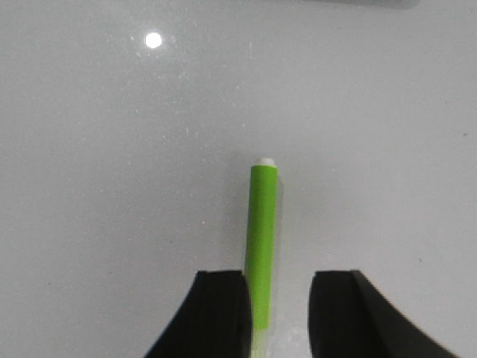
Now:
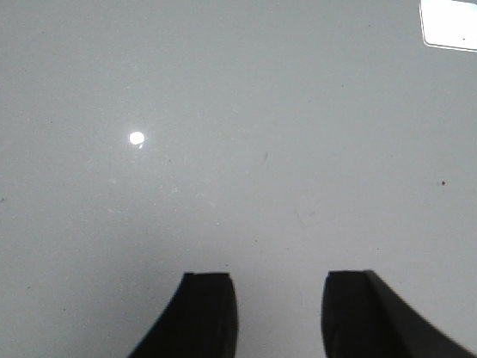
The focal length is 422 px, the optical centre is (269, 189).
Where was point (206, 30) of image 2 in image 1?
[204, 166]
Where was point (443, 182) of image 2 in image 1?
out of view
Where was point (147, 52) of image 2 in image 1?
[115, 220]
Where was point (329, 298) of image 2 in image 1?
on the gripper
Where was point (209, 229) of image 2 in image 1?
out of view
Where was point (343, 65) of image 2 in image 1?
[421, 219]
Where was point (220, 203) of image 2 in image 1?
out of view
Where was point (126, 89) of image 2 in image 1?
[90, 294]
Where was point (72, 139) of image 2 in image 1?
out of view
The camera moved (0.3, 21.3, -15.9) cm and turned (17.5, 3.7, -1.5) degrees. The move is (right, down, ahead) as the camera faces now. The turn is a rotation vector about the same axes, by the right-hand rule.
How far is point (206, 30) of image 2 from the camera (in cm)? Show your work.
In image 1: (204, 166)
Lens distortion: small
Without the rotation = (204, 166) rotated by (-17.5, -3.7, 1.5) degrees = (172, 296)
Disparity in y = 296 − 30 = 266 px
Pixels from centre = 296 − 189 = 107 px
Depth = (focal length × move down − pixels from centre × move ahead) ÷ disparity = (422 × 21.3 − 107 × (-15.9)) ÷ 266 = (8988.6 − (-1701.3)) ÷ 266 = 10689.9 ÷ 266 = 40.2 cm
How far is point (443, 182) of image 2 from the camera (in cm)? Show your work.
In image 1: out of view, so can't triangulate
Depth ≈ 35.7 cm
